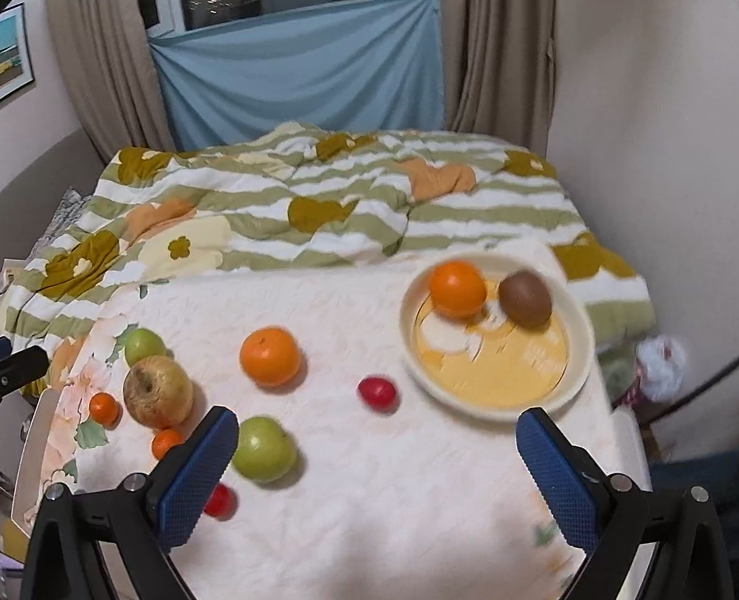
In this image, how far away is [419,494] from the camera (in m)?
0.23

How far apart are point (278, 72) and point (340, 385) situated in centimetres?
147.3

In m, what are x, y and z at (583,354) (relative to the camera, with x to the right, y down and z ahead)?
(0.203, 0.050, 0.266)

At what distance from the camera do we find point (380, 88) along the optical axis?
1275 millimetres

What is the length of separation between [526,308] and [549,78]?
1.21 meters

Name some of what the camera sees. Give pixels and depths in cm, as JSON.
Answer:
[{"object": "cream plate", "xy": [580, 364], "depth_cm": 25.9}, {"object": "orange", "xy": [457, 288], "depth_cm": 30.7}, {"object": "striped floral quilt", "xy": [319, 207], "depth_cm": 77.3}, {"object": "brown kiwi", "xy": [525, 297], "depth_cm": 30.3}]

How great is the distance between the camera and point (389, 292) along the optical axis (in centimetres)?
37.5

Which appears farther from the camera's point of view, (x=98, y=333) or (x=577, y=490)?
(x=98, y=333)

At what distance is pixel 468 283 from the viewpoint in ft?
1.01

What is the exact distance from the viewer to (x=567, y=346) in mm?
294

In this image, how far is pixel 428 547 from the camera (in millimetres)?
197

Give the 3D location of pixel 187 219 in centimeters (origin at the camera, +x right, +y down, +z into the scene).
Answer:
(-51.3, -23.3, 82.2)

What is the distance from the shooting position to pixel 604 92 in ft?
2.23

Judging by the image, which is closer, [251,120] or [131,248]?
[131,248]

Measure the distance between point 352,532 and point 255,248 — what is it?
0.67m

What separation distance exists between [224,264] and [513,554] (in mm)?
766

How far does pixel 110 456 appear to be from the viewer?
247 mm

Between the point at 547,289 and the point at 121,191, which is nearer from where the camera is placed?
the point at 547,289
